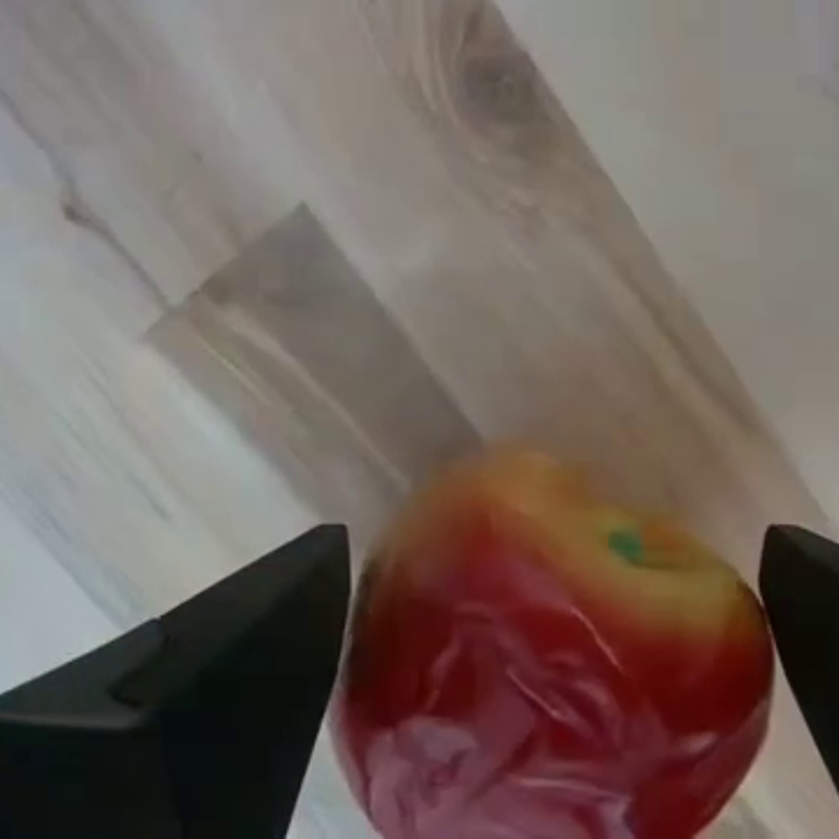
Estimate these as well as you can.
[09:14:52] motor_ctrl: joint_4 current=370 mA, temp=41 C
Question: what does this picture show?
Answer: a glossy red and yellow apple between two black gripper fingers, over a light wood-look surface.

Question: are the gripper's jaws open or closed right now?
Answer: open, around the fruit

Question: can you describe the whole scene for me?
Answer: a shiny red and yellow apple, possibly a fake one, sits between two black gripper fingers near the bottom of the view. it has a small green spot near the top and a wrinkled, glossy surface. behind it is a pale wood-look surface with plank seams and a few darker knots.

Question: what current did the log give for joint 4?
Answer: 370 mA

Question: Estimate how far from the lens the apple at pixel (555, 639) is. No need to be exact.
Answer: 85 millimeters

